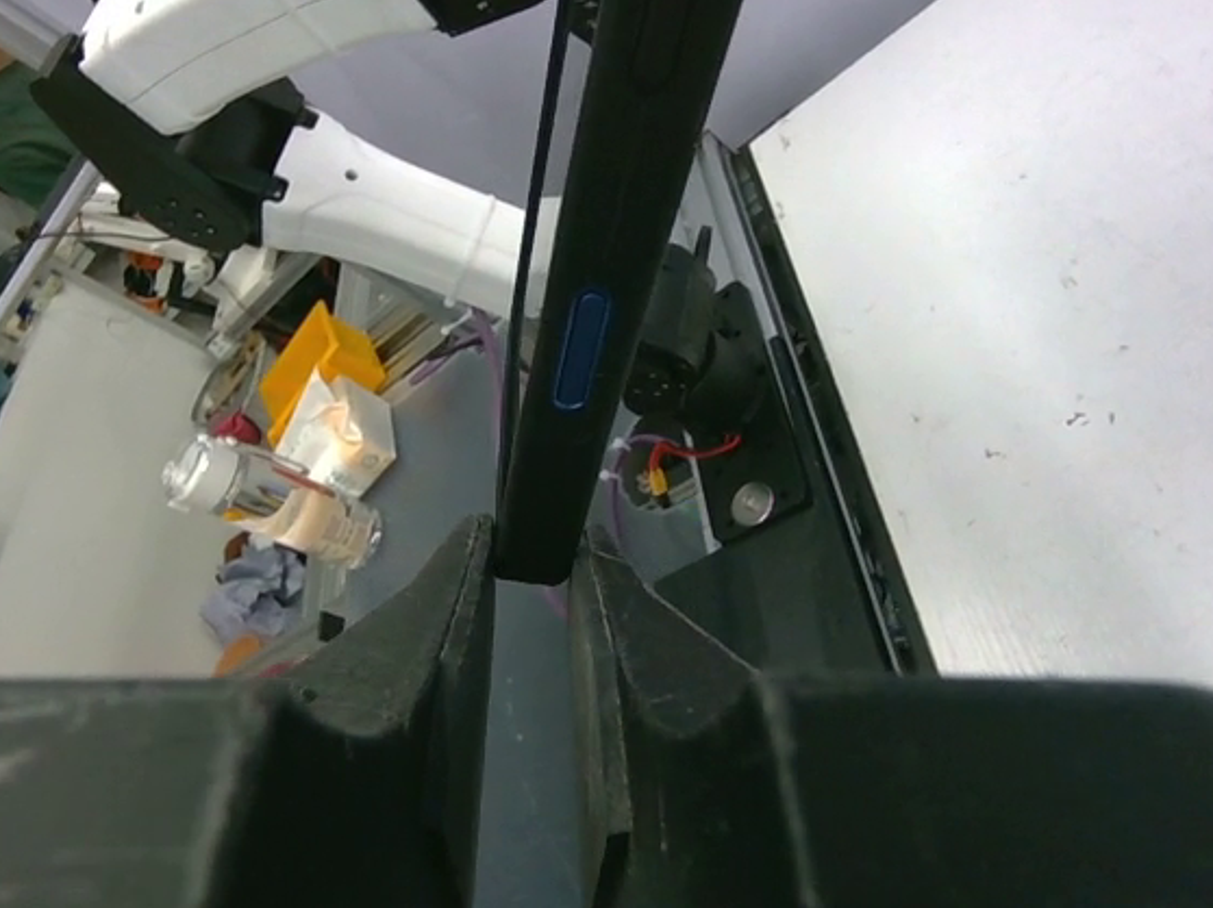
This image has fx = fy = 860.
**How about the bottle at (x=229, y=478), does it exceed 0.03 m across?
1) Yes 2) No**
1)

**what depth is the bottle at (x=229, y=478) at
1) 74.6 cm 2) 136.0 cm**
1)

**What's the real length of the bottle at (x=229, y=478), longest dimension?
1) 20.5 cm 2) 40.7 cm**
1)

